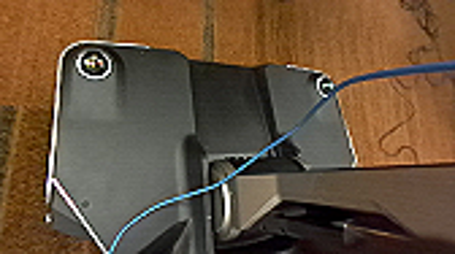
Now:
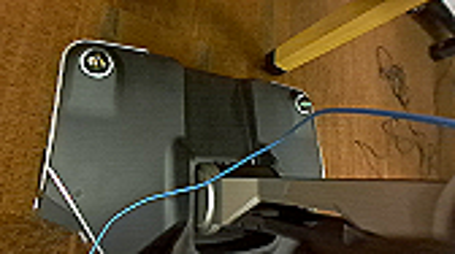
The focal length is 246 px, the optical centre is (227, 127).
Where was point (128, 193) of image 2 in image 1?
[138, 200]
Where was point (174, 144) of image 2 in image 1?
[185, 143]
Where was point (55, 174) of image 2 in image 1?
[60, 185]
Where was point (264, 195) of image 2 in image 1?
[284, 194]
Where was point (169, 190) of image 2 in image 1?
[182, 193]
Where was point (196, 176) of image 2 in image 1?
[210, 176]
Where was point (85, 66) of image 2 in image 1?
[82, 68]
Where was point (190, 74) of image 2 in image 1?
[196, 66]
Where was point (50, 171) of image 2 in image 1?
[55, 182]
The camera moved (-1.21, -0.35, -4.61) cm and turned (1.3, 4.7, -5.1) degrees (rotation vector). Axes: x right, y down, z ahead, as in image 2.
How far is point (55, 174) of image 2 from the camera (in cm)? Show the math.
In image 1: (60, 185)
Lens distortion: small
Corrected for the turn = (60, 185) rotated by (-1.3, -4.7, 5.1) degrees = (23, 178)
Shift in x = 23 - 55 = -32 px
Pixels from centre = 23 - 227 = -204 px
Depth = (focal length · move right - pixels from centre · move ahead) / shift = (246 · (-1.21) - (-204) · (-4.61)) / (-32) = (-297.66 - 940.44) / (-32) = -1238.1 / (-32) = 38.7 cm
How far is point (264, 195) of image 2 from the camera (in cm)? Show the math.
In image 1: (284, 194)
Lens distortion: small
Corrected for the turn = (284, 194) rotated by (-1.3, -4.7, 5.1) degrees = (257, 203)
Shift in y = 203 - 195 = 8 px, too small to triangulate
Estimated depth ≈ 33.2 cm
